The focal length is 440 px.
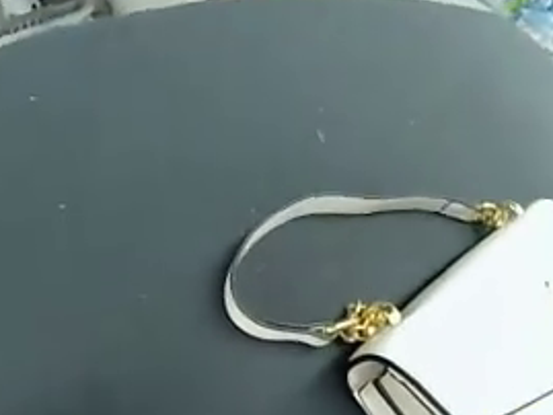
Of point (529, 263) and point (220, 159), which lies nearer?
point (529, 263)

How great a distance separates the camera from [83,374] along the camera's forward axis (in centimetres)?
17.4

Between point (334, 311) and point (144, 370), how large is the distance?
4.06 inches

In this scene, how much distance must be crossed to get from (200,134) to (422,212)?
15.7 cm

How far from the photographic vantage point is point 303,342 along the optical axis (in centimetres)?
21.1

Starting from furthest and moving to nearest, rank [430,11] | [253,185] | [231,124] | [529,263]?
[430,11], [231,124], [253,185], [529,263]

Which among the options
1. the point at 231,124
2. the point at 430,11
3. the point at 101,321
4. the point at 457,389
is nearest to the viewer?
the point at 457,389

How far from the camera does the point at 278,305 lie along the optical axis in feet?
0.721

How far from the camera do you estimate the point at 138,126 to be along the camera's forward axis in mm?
270

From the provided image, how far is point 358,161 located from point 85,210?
0.182m

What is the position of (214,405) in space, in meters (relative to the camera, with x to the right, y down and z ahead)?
(-0.029, 0.088, 0.181)

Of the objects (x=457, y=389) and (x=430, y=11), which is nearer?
(x=457, y=389)

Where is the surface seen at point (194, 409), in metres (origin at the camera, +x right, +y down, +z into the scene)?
(-0.038, 0.089, 0.177)

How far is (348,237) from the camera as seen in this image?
0.848 feet

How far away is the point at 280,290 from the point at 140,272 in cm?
7.3

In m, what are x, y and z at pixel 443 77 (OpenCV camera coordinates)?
(0.170, -0.146, 0.427)

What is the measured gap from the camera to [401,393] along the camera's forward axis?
170 mm

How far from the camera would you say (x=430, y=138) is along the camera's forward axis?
1.139ft

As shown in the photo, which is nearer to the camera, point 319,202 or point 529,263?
point 529,263

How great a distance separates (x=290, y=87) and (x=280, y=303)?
18.3 cm

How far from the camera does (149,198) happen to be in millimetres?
239

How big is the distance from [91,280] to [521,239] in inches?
9.57

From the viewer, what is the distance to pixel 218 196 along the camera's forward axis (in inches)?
9.92
